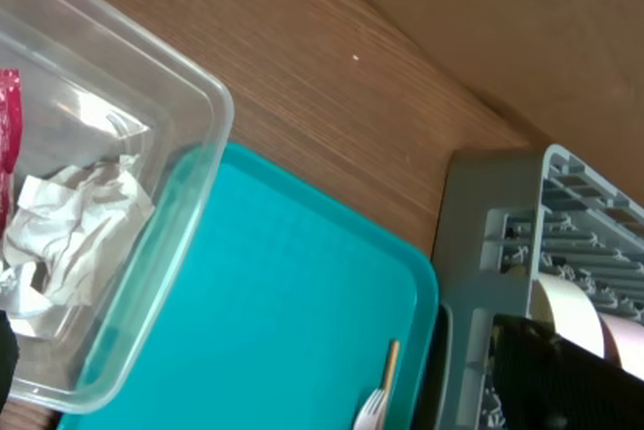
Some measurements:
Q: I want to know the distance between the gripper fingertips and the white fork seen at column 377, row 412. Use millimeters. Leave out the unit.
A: 415
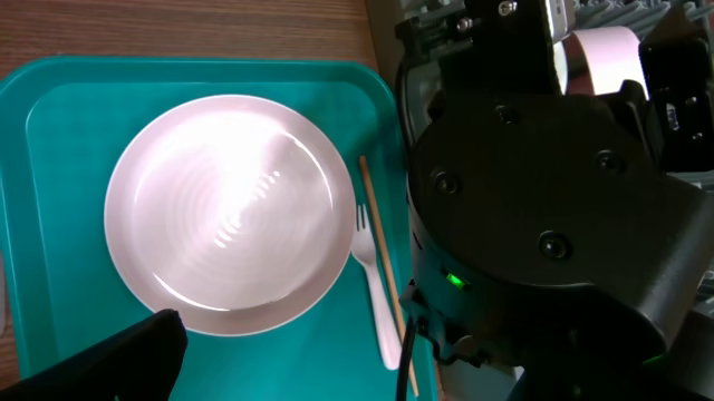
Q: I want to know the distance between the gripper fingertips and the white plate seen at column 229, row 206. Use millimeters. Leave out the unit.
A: 223
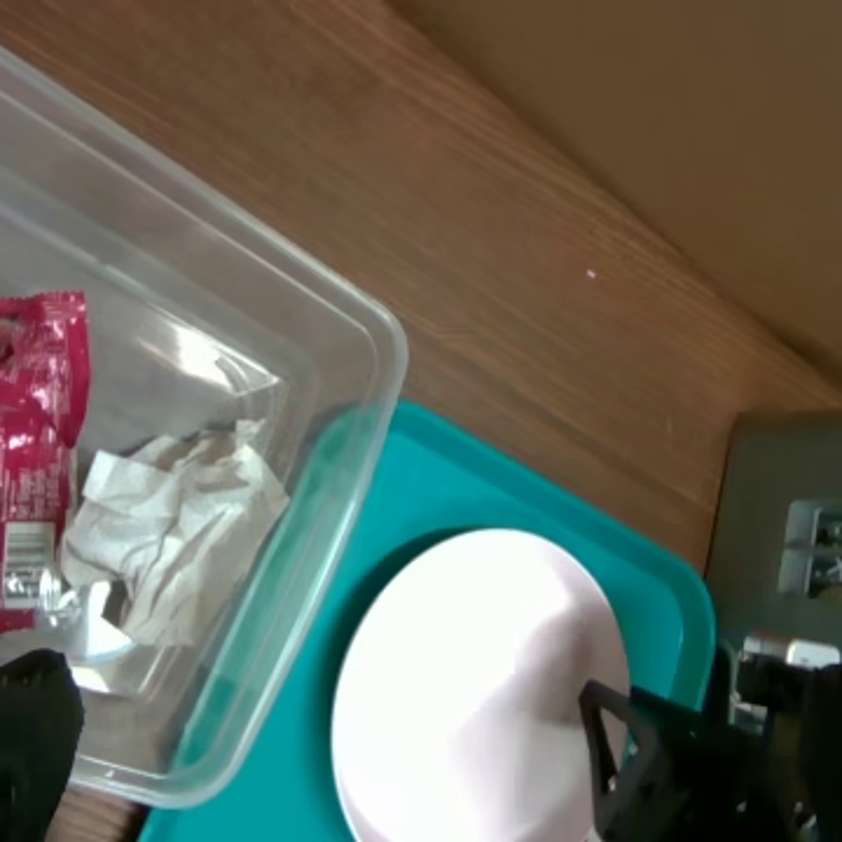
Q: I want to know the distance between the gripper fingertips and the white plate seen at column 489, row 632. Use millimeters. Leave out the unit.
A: 329
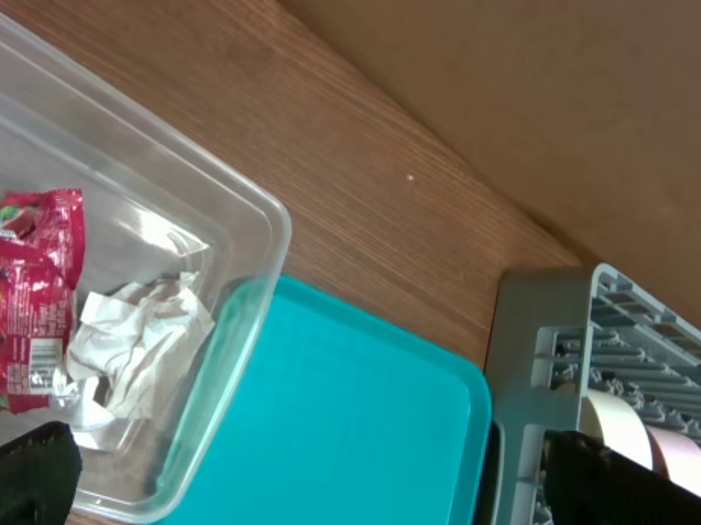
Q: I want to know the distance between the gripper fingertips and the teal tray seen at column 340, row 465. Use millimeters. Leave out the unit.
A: 341
